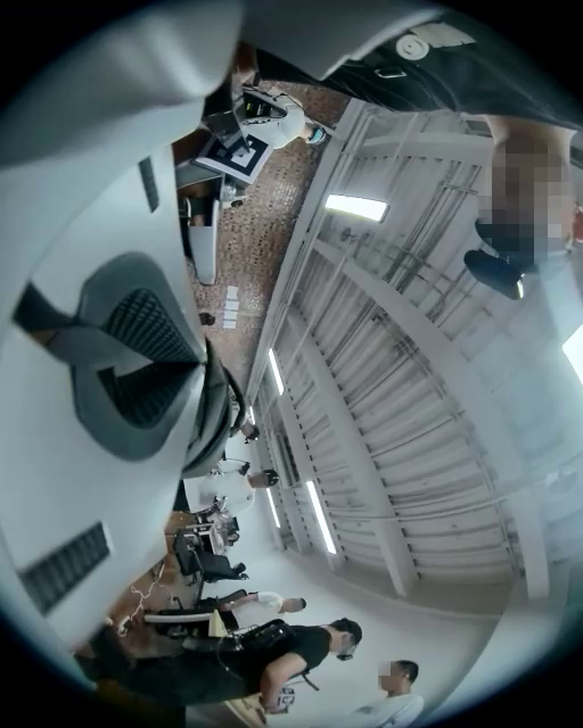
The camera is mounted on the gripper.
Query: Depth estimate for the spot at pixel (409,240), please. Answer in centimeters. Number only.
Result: 150
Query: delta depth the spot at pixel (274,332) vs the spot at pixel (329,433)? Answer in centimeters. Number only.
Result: 127
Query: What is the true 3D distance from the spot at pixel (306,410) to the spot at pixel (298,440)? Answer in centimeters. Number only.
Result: 78
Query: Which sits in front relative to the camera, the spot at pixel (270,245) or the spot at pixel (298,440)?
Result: spot at pixel (270,245)
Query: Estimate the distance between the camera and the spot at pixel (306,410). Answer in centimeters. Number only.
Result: 367
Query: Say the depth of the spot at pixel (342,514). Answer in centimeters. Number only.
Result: 251
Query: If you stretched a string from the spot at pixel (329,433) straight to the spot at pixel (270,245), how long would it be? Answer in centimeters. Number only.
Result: 387
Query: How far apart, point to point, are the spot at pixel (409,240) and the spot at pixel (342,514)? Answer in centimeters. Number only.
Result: 435
